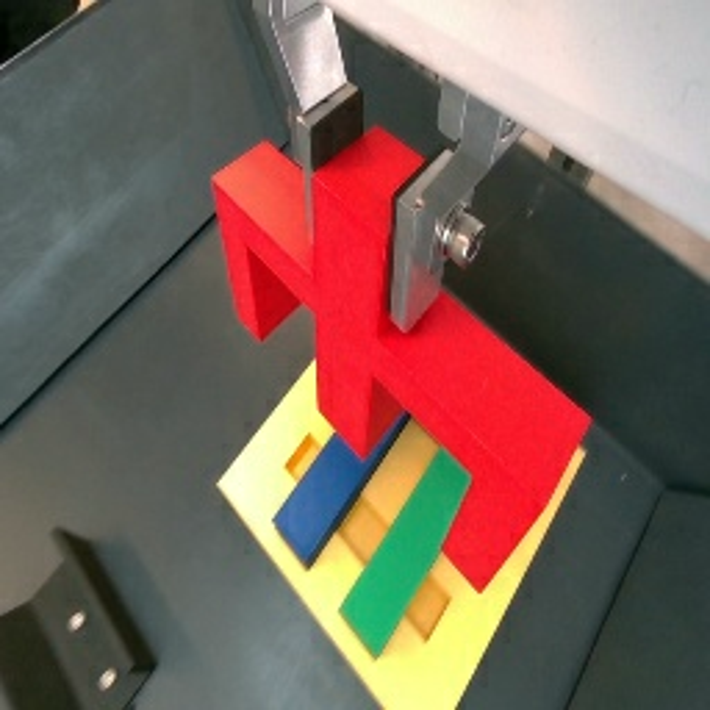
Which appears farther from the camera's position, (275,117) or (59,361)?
(275,117)

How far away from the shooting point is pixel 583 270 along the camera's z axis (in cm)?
37.1

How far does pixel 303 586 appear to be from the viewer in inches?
13.73

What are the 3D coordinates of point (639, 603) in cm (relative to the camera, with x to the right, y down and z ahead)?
(25.0, 16.0, 36.6)

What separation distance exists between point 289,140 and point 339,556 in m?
0.43

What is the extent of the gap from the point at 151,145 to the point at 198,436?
270 mm

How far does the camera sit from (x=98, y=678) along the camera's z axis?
1.220 feet

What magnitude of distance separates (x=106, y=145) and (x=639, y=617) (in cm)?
63.8

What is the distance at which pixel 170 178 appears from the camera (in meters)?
0.52

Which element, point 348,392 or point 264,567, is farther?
point 264,567

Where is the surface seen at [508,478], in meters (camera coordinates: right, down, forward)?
(0.048, 0.027, 0.127)

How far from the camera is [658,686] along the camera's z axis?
32.6 cm

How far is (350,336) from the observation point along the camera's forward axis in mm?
159

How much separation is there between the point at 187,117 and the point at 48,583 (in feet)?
1.34

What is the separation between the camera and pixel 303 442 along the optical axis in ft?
1.30

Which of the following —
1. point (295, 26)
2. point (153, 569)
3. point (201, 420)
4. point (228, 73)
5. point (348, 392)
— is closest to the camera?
point (295, 26)

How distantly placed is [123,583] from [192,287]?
0.828ft

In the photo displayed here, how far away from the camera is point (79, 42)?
47.3cm

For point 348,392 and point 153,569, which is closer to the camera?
point 348,392

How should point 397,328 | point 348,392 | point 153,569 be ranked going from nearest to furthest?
point 397,328, point 348,392, point 153,569

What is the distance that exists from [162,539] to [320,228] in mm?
365

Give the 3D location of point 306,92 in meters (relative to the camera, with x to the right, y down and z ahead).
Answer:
(-0.012, -0.057, 0.125)

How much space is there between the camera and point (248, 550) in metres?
0.41
